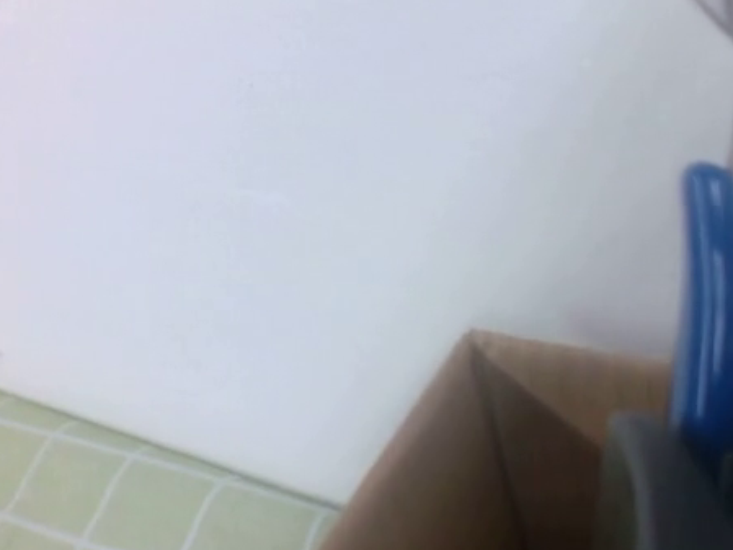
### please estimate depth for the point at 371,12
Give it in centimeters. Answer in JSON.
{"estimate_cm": 24.1}

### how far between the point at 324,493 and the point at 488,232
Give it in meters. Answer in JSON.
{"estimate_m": 0.166}

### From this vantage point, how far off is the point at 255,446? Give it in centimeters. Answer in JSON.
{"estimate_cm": 39.2}

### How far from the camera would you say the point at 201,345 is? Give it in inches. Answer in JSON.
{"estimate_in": 14.5}

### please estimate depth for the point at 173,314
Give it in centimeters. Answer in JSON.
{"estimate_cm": 36.7}

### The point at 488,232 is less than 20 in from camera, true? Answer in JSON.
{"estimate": true}

